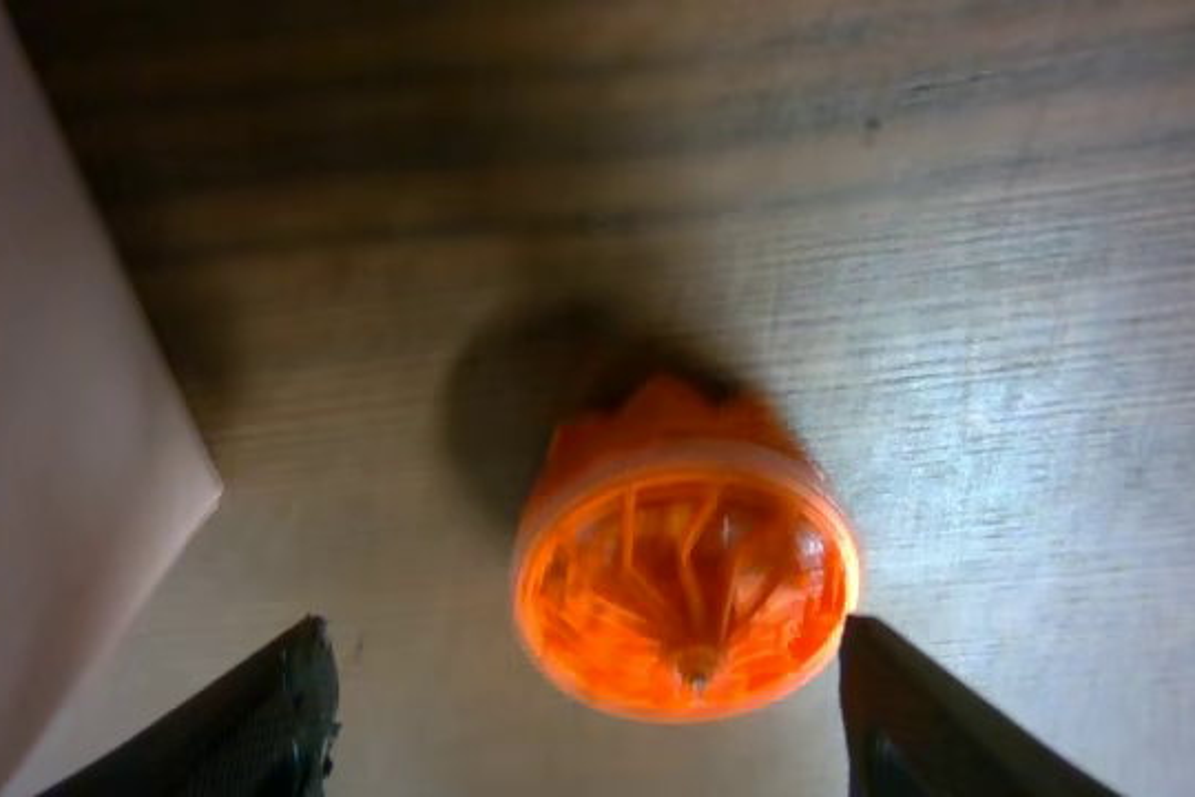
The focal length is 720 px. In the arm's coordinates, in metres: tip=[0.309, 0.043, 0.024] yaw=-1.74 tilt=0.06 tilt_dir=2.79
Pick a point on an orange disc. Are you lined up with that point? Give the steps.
Orange disc: at (687, 585)
Going straight down, the gripper lands at: (568, 612)
Offset right in the image: about 0.016 m
Offset up in the image: about 0.008 m
Image right, in the arm's axes = (cos(yaw), sin(yaw)) = (cos(-1.74), sin(-1.74)) = (-0.168, -0.986)
Image up, in the arm's axes = (-sin(yaw), cos(yaw)) = (0.986, -0.168)
Move = offset right * image right + offset up * image up = 0.016 * (-0.168, -0.986) + 0.008 * (0.986, -0.168) = (0.005, -0.017) m
Target = tip + move = (0.309, 0.043) + (0.005, -0.017) = (0.314, 0.026) m
Distance to move = sqrt(0.005^2 + (-0.017)^2) = 0.018 m
Lined up (within 0.02 m)? 0.018 < 0.02, so yes
